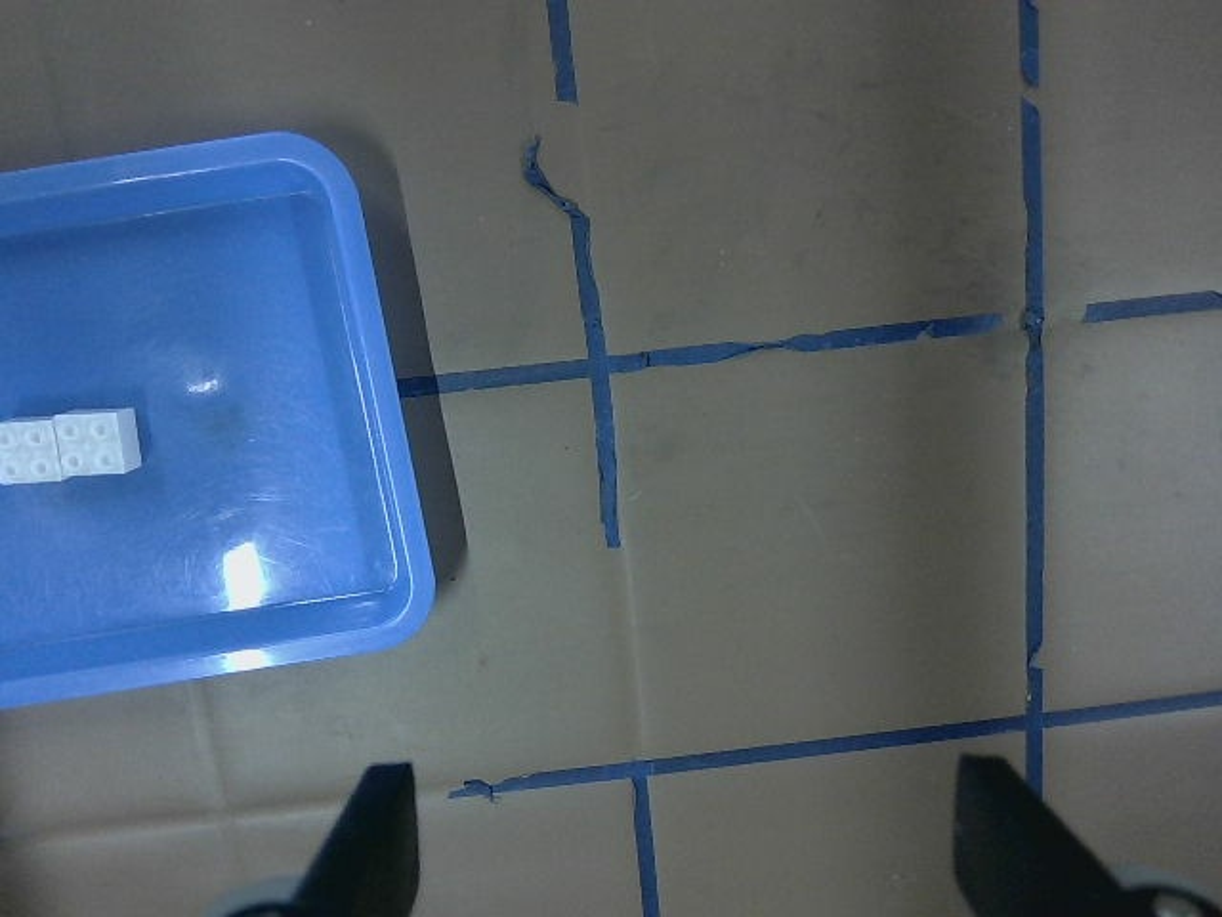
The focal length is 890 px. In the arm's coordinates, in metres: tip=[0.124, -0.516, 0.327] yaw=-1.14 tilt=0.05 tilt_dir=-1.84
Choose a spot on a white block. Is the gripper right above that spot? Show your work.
White block: at (27, 440)
Where the gripper would land: (616, 480)
Error right in the picture ≈ -0.300 m
Error up in the picture ≈ 0.034 m
Picture right, in the arm's axes = (cos(yaw), sin(yaw)) = (cos(-1.14), sin(-1.14)) = (0.418, -0.909)
Picture up, in the arm's axes = (-sin(yaw), cos(yaw)) = (0.909, 0.418)
Move = error right * picture right + error up * picture up = -0.300 * (0.418, -0.909) + 0.034 * (0.909, 0.418) = (-0.094, 0.287) m
New position = tip + move = (0.124, -0.516) + (-0.094, 0.287) = (0.030, -0.229) m
Distance to move = sqrt((-0.094)^2 + 0.287^2) = 0.302 m
Lined up (within 0.02 m)? 0.302 >= 0.02, so no
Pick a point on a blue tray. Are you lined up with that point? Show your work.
Blue tray: at (188, 285)
Where the gripper would land: (616, 480)
Error right in the picture ≈ -0.218 m
Error up in the picture ≈ 0.110 m
Picture right, in the arm's axes = (cos(yaw), sin(yaw)) = (cos(-1.14), sin(-1.14)) = (0.418, -0.909)
Picture up, in the arm's axes = (-sin(yaw), cos(yaw)) = (0.909, 0.418)
Move = error right * picture right + error up * picture up = -0.218 * (0.418, -0.909) + 0.110 * (0.909, 0.418) = (0.009, 0.244) m
New position = tip + move = (0.124, -0.516) + (0.009, 0.244) = (0.133, -0.272) m
Distance to move = sqrt(0.009^2 + 0.244^2) = 0.244 m
Lined up (within 0.02 m)? 0.244 >= 0.02, so no
